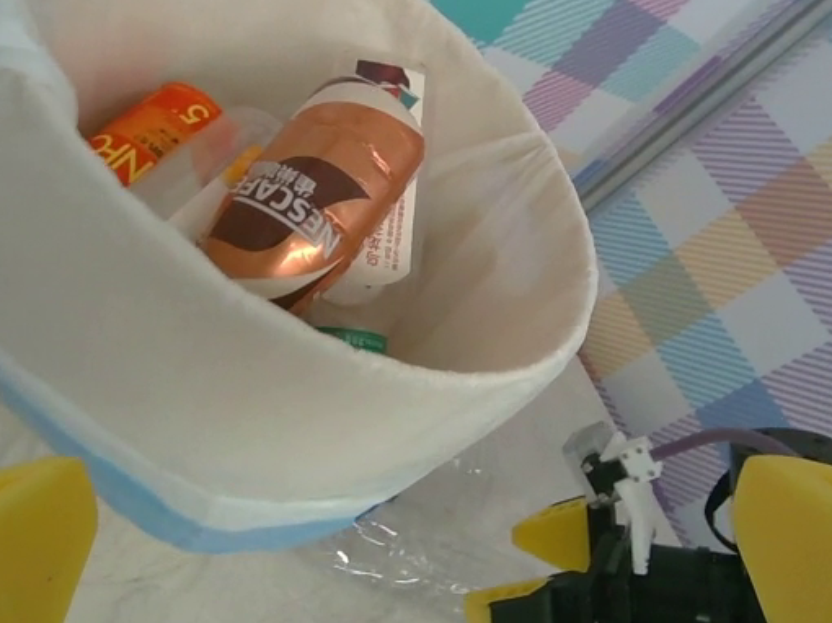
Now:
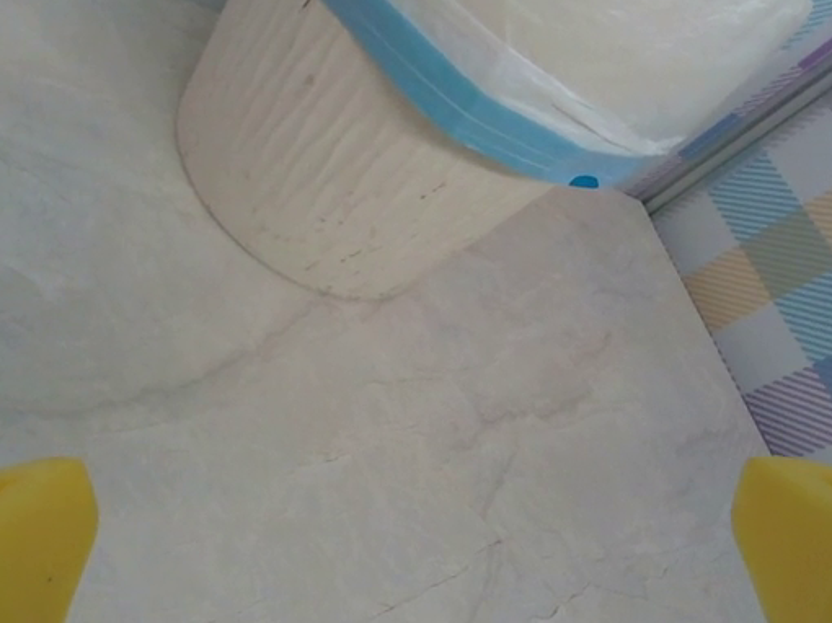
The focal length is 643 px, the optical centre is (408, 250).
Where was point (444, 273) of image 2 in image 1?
hidden
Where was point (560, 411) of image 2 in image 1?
[431, 584]
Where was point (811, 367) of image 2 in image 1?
[693, 414]
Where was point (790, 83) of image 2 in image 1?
[649, 126]
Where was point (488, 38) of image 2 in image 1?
[191, 493]
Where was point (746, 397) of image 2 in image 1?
hidden
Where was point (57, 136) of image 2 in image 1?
out of view
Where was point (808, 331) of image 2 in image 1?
[688, 379]
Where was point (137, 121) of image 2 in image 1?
out of view
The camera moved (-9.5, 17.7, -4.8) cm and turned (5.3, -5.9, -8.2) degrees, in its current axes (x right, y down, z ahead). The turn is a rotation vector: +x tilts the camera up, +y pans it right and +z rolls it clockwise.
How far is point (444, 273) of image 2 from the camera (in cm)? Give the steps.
Same point in image 1: hidden, so can't triangulate
Depth ≈ 51.7 cm
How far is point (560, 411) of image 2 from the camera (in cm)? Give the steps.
Same point in image 1: (431, 584)
Lens distortion: small
With the camera's turn undone = (431, 584) rotated by (-5.3, 5.9, 8.2) degrees = (445, 670)
Shift in y = 670 - 411 = 259 px
Pixels from centre = 670 - 250 = 420 px
Depth = (focal length · move down - pixels from centre · move ahead) / shift = (643 · 17.7 - 420 · (-4.8)) / 259 = (11381.1 - (-2016)) / 259 = 13397.1 / 259 = 51.7 cm
